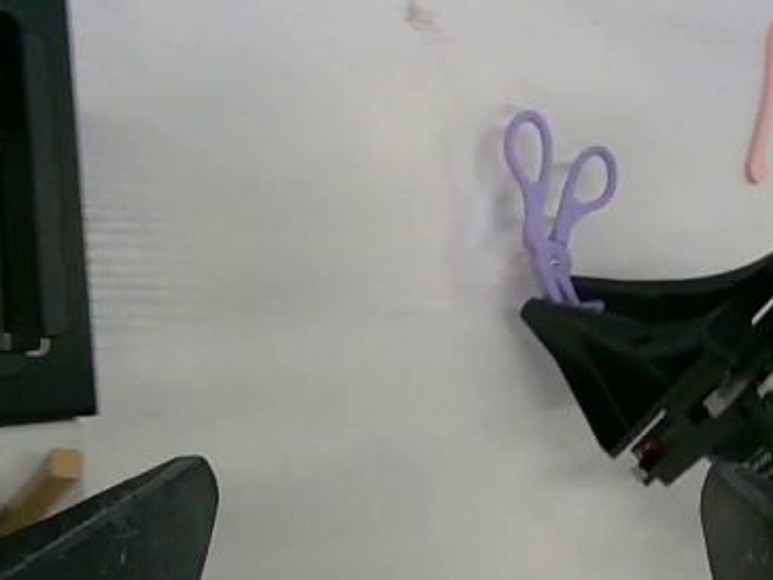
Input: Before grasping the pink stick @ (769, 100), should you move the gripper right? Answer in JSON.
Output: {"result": true}
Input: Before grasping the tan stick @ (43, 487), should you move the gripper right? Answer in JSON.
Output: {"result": false}
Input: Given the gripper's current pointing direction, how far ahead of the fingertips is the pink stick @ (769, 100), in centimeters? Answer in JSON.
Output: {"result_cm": 37.3}
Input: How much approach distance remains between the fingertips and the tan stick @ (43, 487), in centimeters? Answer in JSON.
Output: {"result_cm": 0.7}
